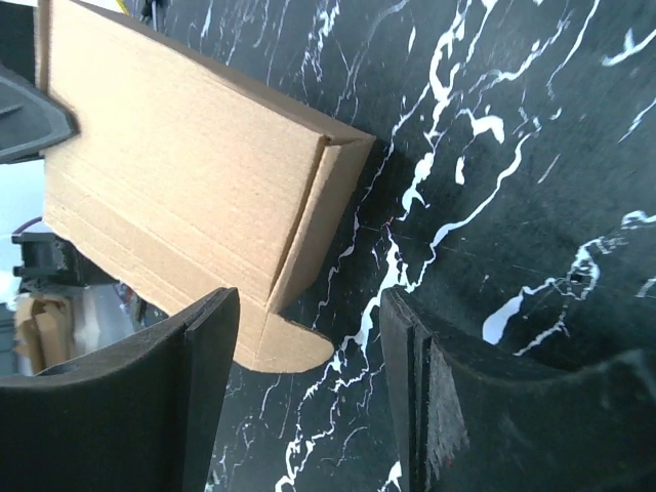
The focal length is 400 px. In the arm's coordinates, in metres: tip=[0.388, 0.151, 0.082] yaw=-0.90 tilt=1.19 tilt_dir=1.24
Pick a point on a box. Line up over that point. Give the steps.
Box: pixel (201, 181)
Going straight down, the gripper lands at: (418, 287)
Gap right in the image ~ -0.069 m
Gap up in the image ~ 0.051 m
Image right, in the arm's axes = (cos(yaw), sin(yaw)) = (cos(-0.90), sin(-0.90)) = (0.622, -0.783)
Image up, in the arm's axes = (-sin(yaw), cos(yaw)) = (0.783, 0.622)
Move = gap right * image right + gap up * image up = -0.069 * (0.622, -0.783) + 0.051 * (0.783, 0.622) = (-0.003, 0.086) m
New position = tip + move = (0.388, 0.151) + (-0.003, 0.086) = (0.385, 0.237) m
Length of the move = sqrt((-0.003)**2 + 0.086**2) = 0.086 m
Lined up before the move (within 0.02 m)? 0.086 >= 0.02, so no
